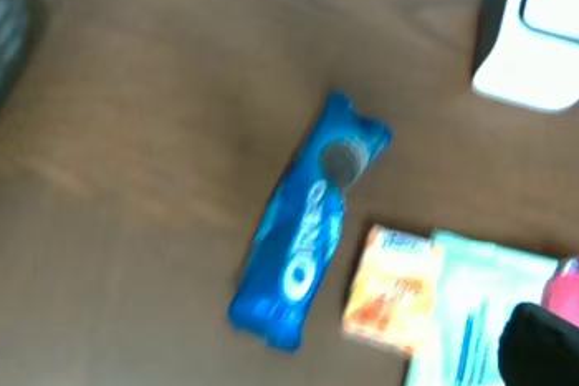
Q: Two claims: the small orange packet located at (387, 317) is to the left of the blue biscuit packet located at (298, 232), or the small orange packet located at (387, 317) is to the right of the blue biscuit packet located at (298, 232), from the camera's view. Which direction appears in the true claim: left or right?
A: Right
Q: Which way should a wrist camera swing, right or left, to re-center its view from the blue biscuit packet located at (298, 232) to the small orange packet located at (387, 317)?
A: Right
Q: Rejecting the object shown higher in the frame, which of the small orange packet located at (387, 317) or the blue biscuit packet located at (298, 232) would be chosen?
A: The small orange packet
